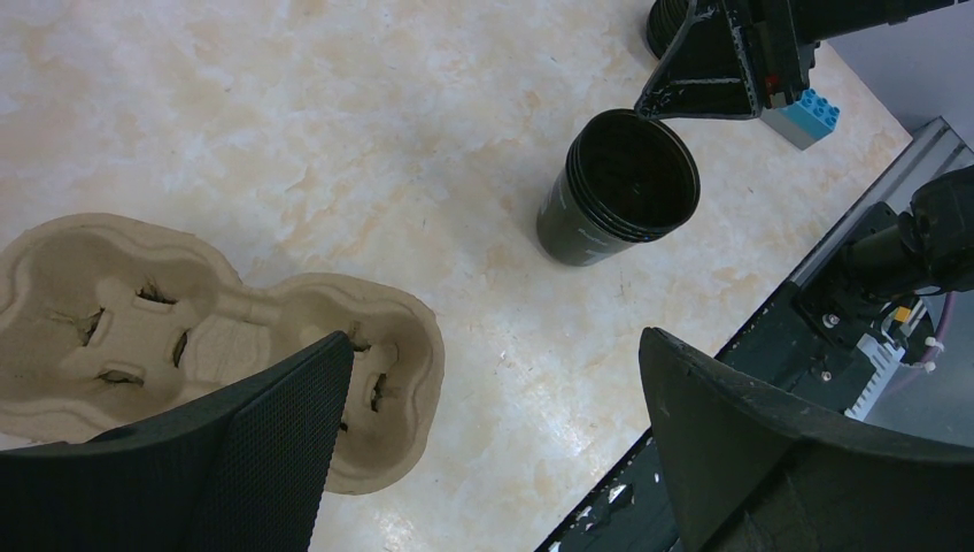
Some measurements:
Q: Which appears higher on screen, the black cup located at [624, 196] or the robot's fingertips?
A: the black cup located at [624, 196]
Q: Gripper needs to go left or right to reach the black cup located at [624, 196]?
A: right
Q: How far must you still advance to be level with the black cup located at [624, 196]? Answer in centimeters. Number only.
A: 18
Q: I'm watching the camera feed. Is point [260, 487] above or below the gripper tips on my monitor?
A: below
